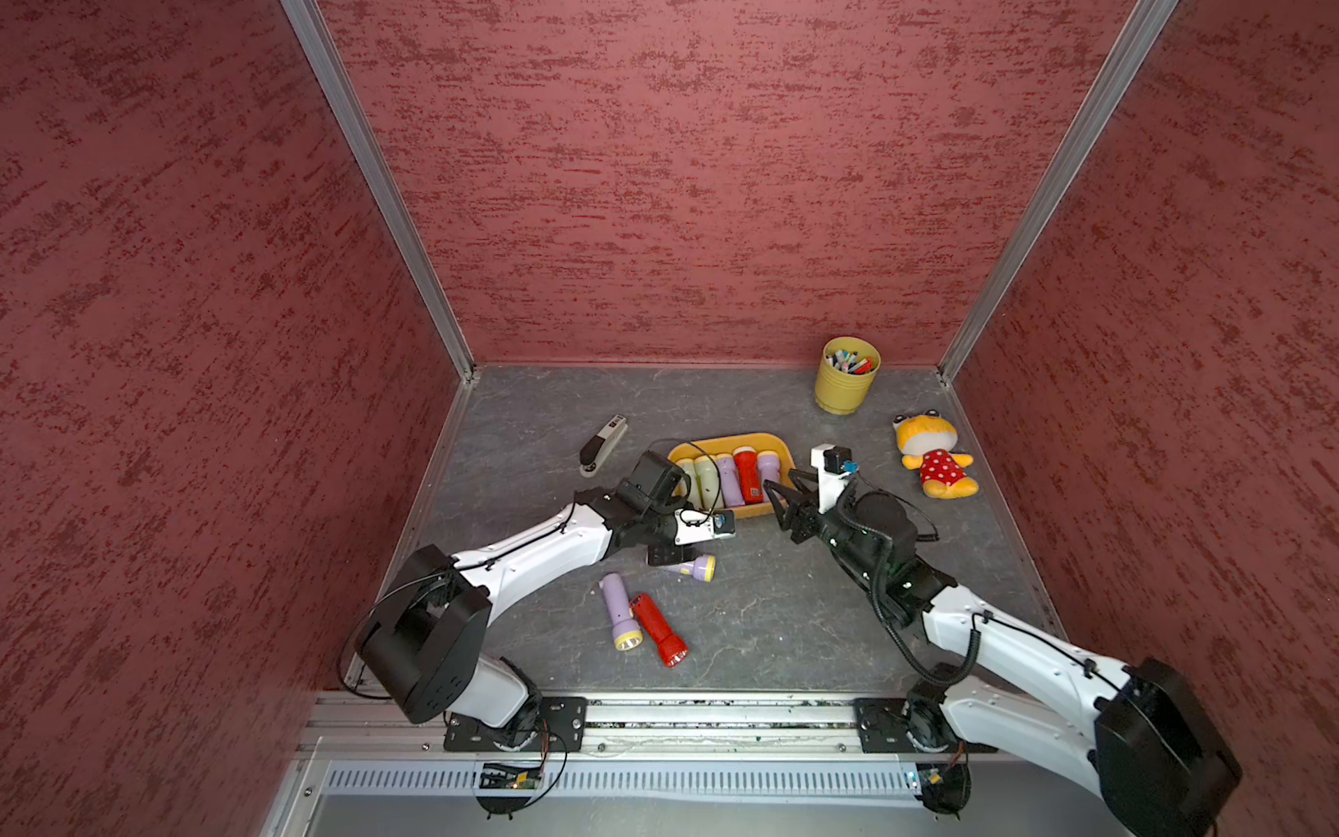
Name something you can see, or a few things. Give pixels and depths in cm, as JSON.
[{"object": "yellow pen cup", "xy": [846, 376], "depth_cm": 103.4}, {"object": "pens in cup", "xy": [851, 363], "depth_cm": 109.9}]
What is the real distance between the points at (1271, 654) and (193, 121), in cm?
137.7
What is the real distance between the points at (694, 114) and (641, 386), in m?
0.583
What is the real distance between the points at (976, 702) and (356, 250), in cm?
113.0
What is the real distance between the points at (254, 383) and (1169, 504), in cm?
124.4
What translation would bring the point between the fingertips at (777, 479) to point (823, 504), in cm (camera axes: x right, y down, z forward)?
5.3, 2.6, -7.8
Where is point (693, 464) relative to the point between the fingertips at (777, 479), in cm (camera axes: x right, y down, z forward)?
-13.0, -0.3, 19.9
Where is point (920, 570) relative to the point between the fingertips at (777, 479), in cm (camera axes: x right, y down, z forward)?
15.1, 9.4, -16.4
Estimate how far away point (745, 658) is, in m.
0.818
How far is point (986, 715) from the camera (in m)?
0.585
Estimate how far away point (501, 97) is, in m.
0.805
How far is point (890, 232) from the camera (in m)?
0.985
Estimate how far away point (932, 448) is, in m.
1.014
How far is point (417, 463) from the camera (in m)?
1.056
